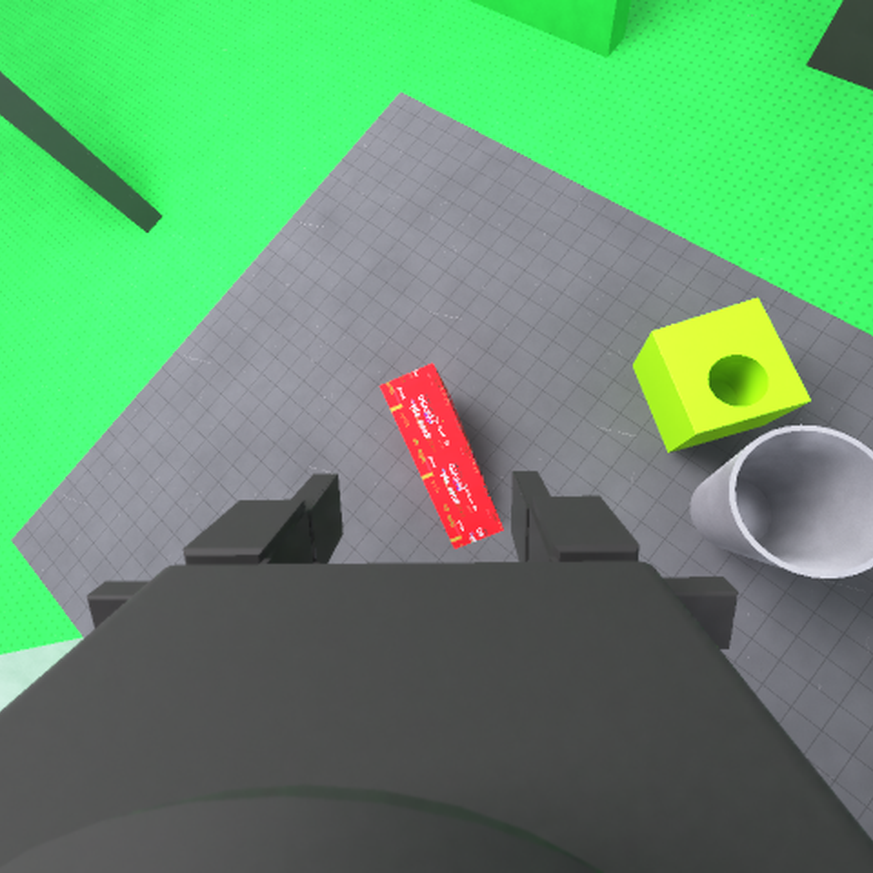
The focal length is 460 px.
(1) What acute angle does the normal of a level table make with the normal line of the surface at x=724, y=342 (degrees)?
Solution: 0
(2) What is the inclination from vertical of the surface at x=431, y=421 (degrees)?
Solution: 61
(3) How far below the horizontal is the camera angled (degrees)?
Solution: 73
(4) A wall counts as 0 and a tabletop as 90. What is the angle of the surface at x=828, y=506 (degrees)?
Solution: 7
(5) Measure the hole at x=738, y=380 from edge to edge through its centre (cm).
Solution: 3.6
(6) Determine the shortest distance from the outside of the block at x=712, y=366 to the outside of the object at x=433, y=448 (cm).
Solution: 14.1
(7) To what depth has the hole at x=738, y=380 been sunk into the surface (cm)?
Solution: 4.6
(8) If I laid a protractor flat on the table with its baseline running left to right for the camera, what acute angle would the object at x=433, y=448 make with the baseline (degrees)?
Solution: 70
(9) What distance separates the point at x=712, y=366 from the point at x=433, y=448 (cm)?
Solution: 20.3
